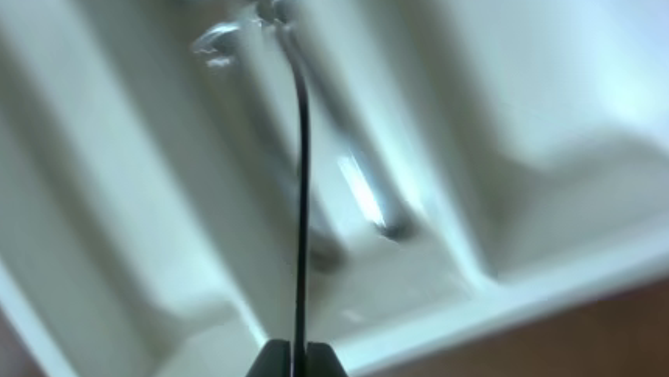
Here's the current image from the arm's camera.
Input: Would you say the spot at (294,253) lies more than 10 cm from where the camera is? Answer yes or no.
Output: Yes
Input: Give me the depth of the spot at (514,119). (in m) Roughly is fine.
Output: 0.25 m
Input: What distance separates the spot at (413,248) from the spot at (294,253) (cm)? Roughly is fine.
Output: 6 cm
